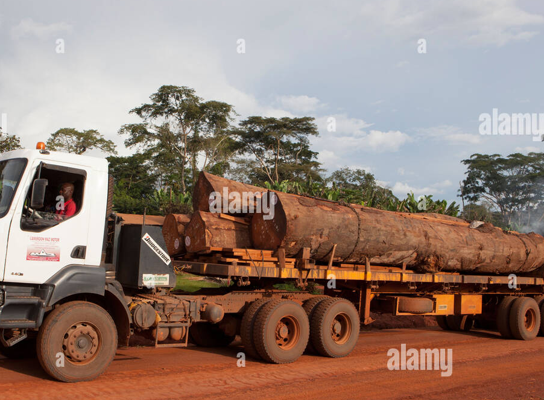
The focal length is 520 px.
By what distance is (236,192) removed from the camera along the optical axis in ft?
27.7

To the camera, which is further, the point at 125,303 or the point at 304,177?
the point at 304,177

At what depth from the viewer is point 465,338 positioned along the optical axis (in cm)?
1221

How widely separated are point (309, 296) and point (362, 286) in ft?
4.49

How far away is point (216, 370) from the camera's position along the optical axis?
7.30 m

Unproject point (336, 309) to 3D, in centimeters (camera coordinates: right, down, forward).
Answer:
(106, 182, 857)

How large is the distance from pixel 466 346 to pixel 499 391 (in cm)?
421

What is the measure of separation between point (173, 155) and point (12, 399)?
1363 inches

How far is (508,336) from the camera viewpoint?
12.5 m

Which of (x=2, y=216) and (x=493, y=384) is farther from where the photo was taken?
(x=493, y=384)

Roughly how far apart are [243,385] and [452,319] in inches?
360

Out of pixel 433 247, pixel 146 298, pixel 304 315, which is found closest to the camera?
pixel 146 298

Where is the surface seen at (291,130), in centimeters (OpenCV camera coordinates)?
(148, -534, 4065)

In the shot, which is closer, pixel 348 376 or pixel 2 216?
pixel 2 216

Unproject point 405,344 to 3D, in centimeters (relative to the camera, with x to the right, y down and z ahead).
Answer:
(274, 298, 1067)

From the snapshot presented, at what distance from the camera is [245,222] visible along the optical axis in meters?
8.62

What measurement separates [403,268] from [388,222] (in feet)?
3.42

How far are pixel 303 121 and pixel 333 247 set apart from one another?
32.6 metres

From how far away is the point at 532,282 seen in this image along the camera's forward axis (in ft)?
42.5

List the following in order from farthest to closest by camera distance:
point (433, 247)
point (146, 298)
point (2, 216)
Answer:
point (433, 247) > point (146, 298) > point (2, 216)

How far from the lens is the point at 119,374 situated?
652 centimetres

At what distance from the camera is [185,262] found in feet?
27.1

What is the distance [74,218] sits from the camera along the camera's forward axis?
20.0 ft
